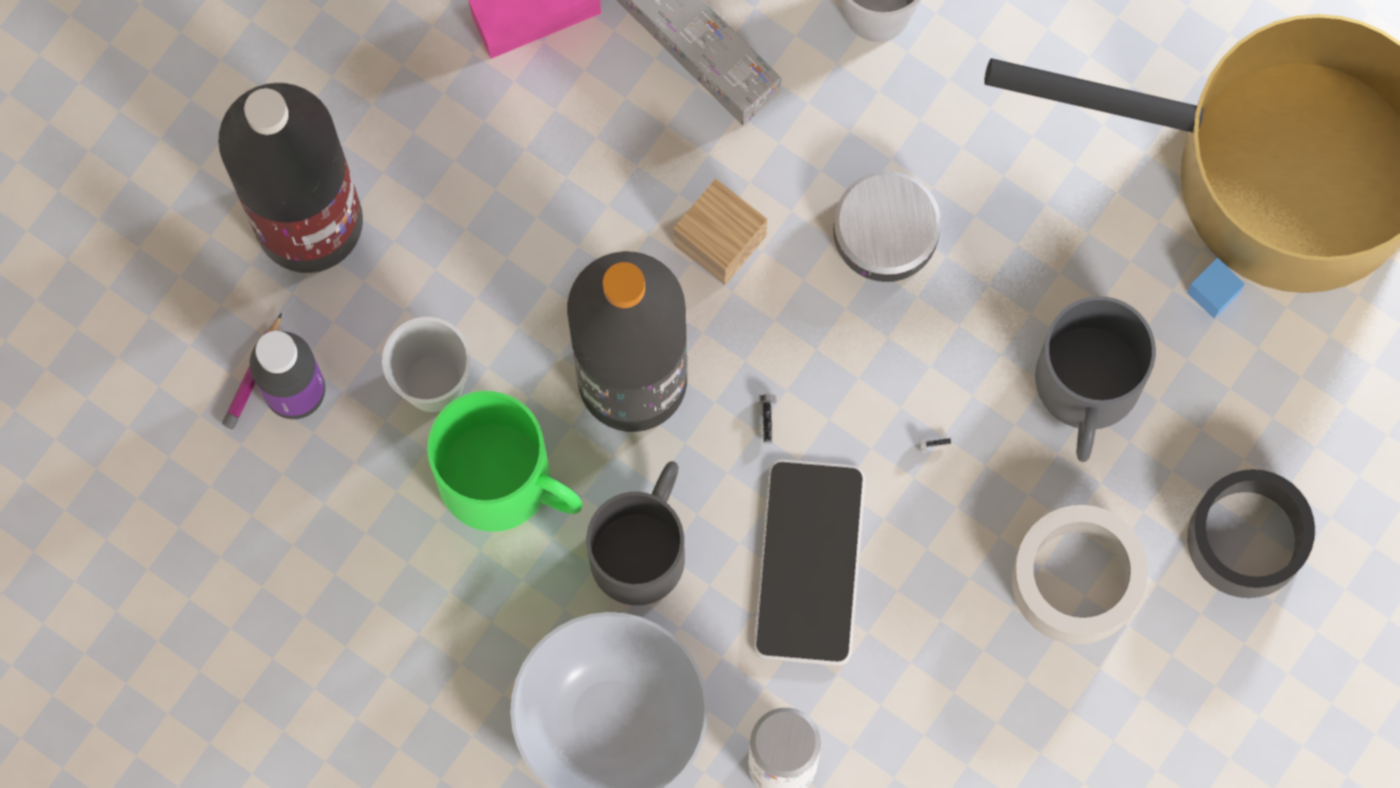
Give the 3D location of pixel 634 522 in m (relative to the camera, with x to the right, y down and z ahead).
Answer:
(-0.052, 0.102, 3.071)

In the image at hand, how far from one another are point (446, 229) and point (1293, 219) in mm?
681

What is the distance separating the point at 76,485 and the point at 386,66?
1.384ft

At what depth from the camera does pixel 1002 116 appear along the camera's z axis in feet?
10.326

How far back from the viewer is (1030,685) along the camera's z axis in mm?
3046

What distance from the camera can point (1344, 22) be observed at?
3.049 metres

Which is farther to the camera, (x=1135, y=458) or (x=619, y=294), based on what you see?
(x=1135, y=458)

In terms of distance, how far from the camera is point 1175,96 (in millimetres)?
3151

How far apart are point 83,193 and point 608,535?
510 millimetres

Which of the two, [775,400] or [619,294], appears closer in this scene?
[619,294]

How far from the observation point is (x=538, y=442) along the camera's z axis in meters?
3.041

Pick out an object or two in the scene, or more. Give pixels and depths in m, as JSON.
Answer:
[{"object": "pot", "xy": [1277, 148], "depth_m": 3.137}, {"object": "cup", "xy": [427, 362], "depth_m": 3.100}]

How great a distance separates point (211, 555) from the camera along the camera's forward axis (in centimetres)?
307.1

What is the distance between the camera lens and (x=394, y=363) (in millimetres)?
3052

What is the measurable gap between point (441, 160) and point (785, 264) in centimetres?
29.1

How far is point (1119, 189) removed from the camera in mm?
3134

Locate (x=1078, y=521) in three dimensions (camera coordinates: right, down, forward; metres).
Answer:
(0.295, 0.099, 3.026)
